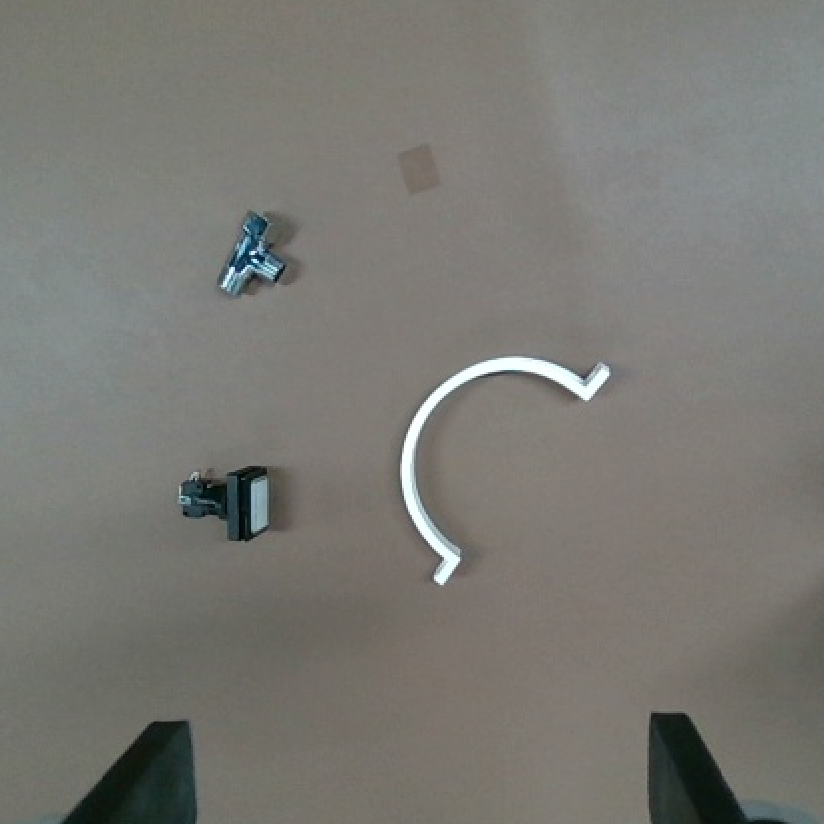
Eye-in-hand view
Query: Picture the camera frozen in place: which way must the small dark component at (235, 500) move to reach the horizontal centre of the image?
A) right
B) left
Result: A
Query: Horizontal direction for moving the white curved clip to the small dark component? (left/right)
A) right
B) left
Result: B
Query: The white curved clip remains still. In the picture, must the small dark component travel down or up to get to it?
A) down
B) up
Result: B
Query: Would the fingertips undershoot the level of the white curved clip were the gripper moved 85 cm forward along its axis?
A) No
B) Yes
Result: A
